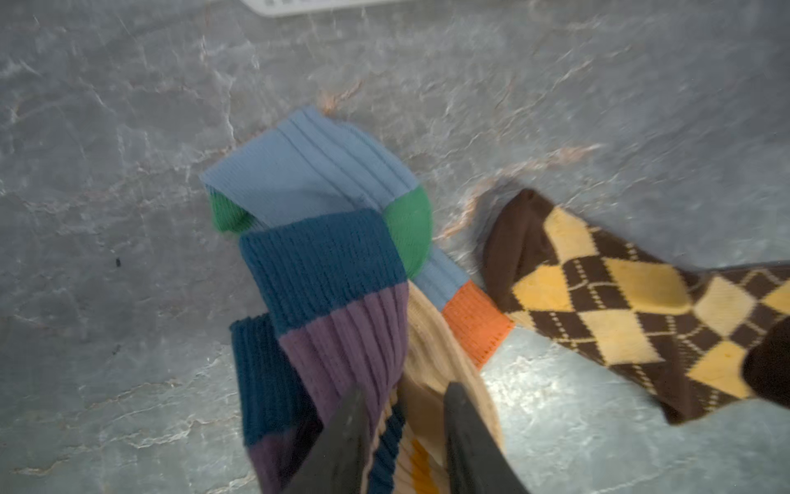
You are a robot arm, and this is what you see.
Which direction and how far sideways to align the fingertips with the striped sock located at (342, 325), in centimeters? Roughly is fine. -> 2 to the left
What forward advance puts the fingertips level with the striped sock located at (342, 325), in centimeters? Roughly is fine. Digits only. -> 2
